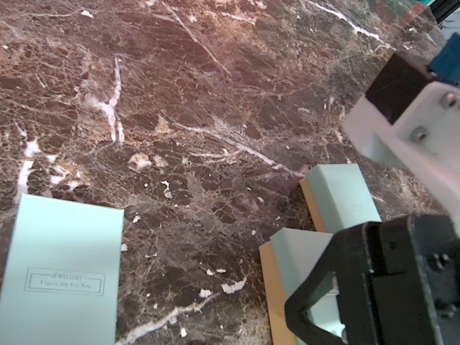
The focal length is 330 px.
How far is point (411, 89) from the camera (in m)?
0.15
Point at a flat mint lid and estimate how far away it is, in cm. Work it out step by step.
Location: (56, 292)
Edge pixels: (0, 291), (116, 310)
Size in the image = √((116 − 0)² + (310 − 291)²) = 118 px
Actual size ≈ 5.1 cm
Distance = focal length × actual size ÷ size in the image = 330 × 5.1 ÷ 118 = 14.3 cm
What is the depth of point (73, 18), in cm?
25.2
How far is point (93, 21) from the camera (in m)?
0.26
